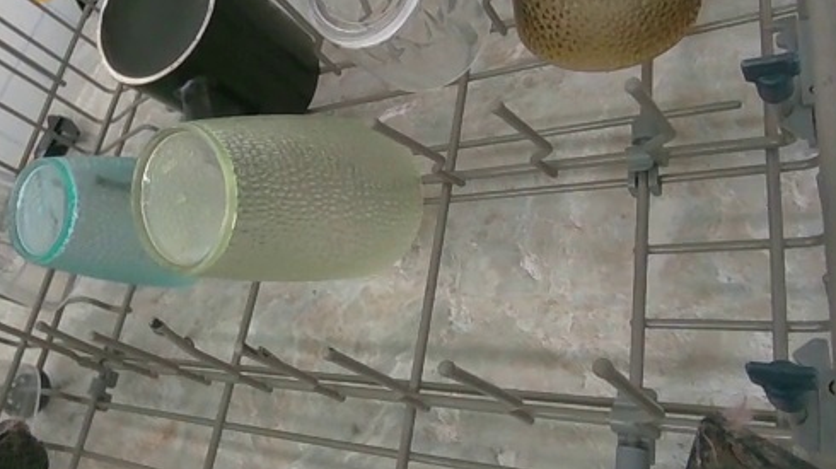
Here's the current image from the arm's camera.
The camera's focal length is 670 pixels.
Input: If the image were mistakenly rotated a full 360 degrees, which side of centre would the black mug land on, left or right?
Output: Left.
Input: To push the teal cup near (69,220) away from the pale green cup near (290,198), should I put my hand on the left or right side of the teal cup near (69,220), as seen from the camera?
Output: Right.
Input: In a Cartesian frame with y pointing up over the image, would subtracting the y of the black mug from the y of the pale green cup near (290,198) give a negative or positive number?
Output: Negative.
Input: Is the left half of the image free of the black mug?
Output: No.
Input: Calling sorted(objects, key=lambda o: o.y) on pixel coordinates with y pointing down, which is first, the teal cup near (69,220) or the black mug?
Output: The black mug.
Input: Which side of the pale green cup near (290,198) is the inner side, facing the teal cup near (69,220), in the image, right or left?
Output: Left.
